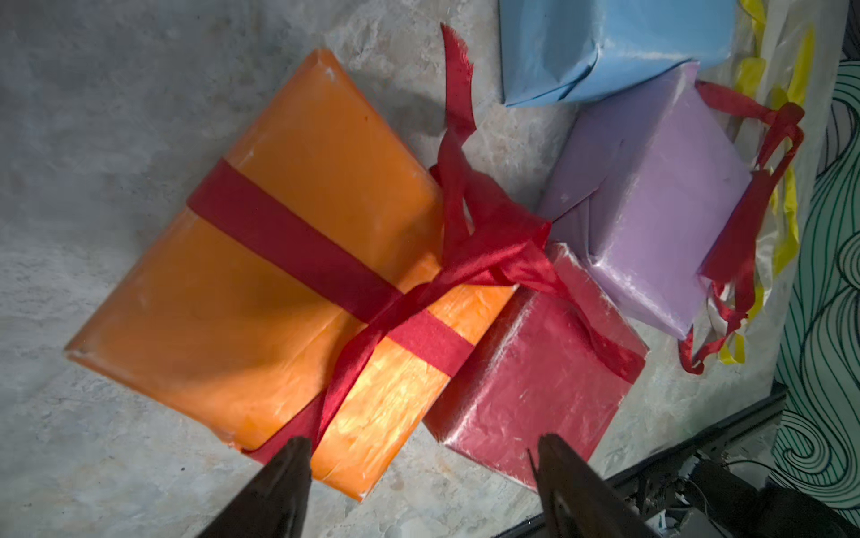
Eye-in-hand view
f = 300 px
### For the slowest grab of the red satin bow at (730, 262), should the gripper parked at the left or right edge of the picture be used?
Left

### Which edge of the image, left or right, is the red satin bow at (730, 262) closer to than the gripper is?
Right

